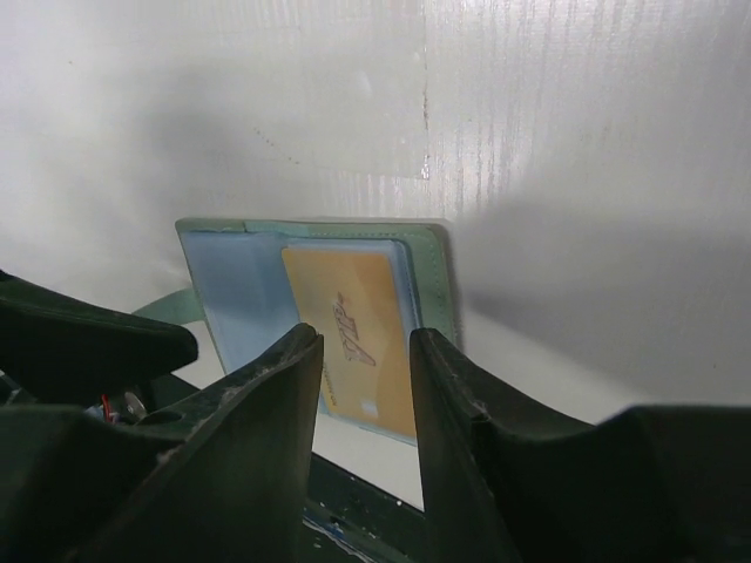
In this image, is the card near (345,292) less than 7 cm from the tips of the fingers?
Yes.
